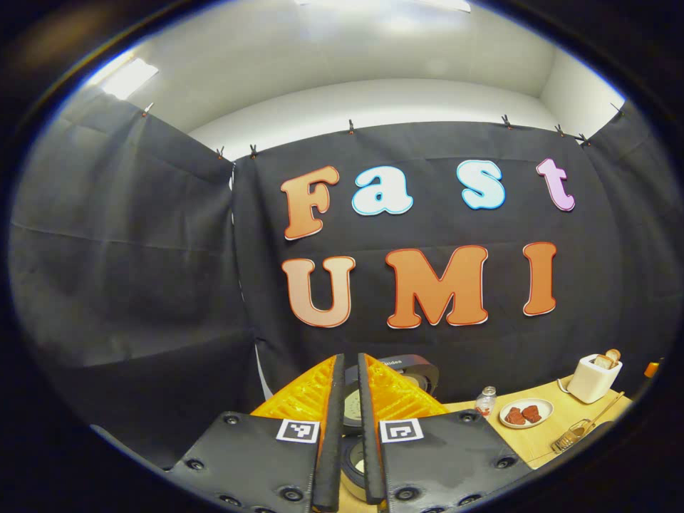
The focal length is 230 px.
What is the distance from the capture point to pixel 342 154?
89.7cm

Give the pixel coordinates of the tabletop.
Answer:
(545, 438)

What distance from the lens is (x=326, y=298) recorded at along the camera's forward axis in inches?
33.98

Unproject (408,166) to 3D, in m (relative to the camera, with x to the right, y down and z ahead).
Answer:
(0.259, -0.400, 0.800)

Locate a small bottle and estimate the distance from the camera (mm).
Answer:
(486, 400), 432 mm

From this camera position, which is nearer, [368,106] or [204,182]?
[204,182]

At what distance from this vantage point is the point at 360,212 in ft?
2.774

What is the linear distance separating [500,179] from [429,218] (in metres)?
0.357

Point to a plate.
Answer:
(526, 412)

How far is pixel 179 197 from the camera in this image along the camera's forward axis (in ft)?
2.250

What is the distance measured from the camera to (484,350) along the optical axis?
641 mm

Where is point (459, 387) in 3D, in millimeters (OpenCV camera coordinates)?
(446, 568, 651)

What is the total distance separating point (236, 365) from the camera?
0.796 metres

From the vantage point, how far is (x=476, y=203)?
705 mm

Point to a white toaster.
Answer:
[593,377]

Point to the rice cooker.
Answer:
(414, 365)

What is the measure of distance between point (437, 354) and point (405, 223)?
1.827 ft

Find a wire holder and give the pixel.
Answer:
(575, 432)

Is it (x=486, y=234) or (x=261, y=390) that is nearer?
(x=486, y=234)

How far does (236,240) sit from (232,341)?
0.510 meters

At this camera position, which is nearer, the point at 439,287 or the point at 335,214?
the point at 439,287

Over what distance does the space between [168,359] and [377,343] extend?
2.451ft

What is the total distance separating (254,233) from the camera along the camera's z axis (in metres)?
0.970
